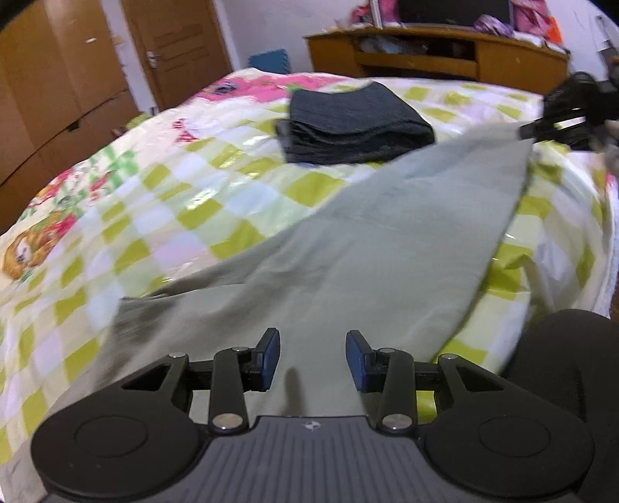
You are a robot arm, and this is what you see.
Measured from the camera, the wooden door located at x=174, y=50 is 191.3 cm away.
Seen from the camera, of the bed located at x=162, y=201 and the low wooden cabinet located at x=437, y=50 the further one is the low wooden cabinet.
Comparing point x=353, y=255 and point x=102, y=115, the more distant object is point x=102, y=115.
